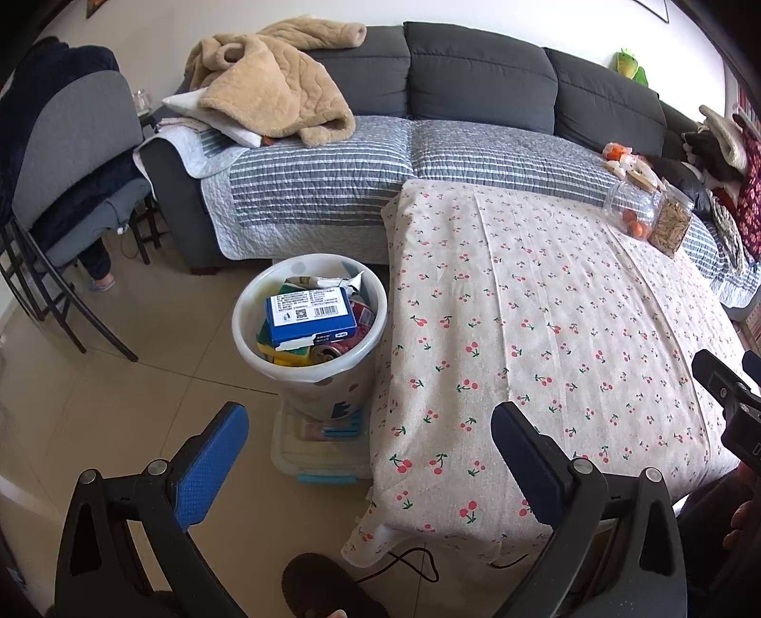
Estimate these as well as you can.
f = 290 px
Input: how long is the thing, the blue box at (302, 318)
Output: Roughly 8.9 centimeters.
Input: please estimate depth for the blue box at (302, 318)
Output: Roughly 30.2 centimeters.
Input: If you measured straight from the white trash bin at (334, 389) to the blue box at (302, 318) with a ruler, what would you get?
Output: Roughly 9.5 centimeters.
Input: distance camera the white trash bin at (334, 389)
Output: Roughly 33.7 centimeters.
